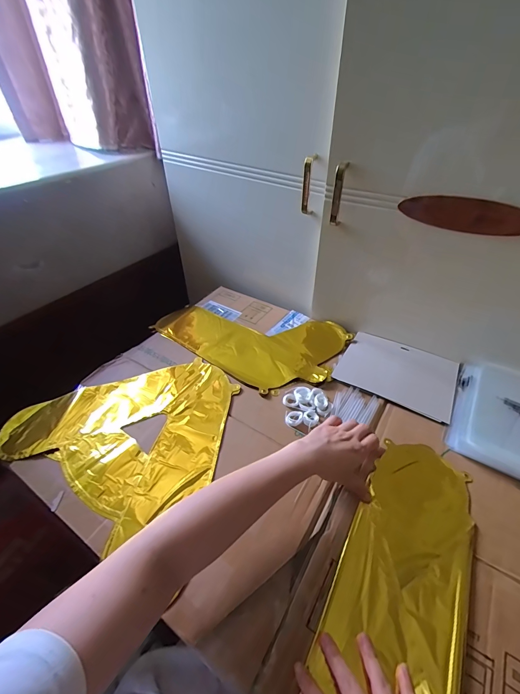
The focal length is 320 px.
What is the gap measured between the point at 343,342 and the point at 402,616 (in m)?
0.449

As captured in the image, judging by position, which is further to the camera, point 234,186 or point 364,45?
point 234,186

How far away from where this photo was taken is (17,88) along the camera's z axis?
117.5 centimetres

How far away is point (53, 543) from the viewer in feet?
2.902

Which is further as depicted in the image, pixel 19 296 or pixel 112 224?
pixel 112 224

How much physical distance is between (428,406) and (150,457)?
1.536ft

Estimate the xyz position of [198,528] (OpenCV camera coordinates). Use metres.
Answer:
(-0.061, 0.179, 0.320)

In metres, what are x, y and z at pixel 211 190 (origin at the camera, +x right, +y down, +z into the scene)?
(-0.136, -0.441, 0.909)

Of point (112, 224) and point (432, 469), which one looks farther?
point (112, 224)

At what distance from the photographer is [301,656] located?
335 mm

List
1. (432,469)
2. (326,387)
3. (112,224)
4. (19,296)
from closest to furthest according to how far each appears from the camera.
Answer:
1. (432,469)
2. (326,387)
3. (19,296)
4. (112,224)

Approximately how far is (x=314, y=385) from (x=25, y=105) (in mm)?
1502

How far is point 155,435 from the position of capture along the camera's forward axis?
0.519 m

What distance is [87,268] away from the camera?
3.218 feet

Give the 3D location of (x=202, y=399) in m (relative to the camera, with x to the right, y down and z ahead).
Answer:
(-0.100, 0.092, 0.565)

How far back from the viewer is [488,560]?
39.3 cm

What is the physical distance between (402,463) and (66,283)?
0.973 m

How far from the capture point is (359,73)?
19.87 inches

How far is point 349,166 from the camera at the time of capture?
55.3 centimetres

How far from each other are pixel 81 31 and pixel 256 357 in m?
1.043

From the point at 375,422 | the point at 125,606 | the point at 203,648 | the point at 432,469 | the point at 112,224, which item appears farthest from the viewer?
the point at 112,224

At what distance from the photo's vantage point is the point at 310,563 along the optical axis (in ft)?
1.289

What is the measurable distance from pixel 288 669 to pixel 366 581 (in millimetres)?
120
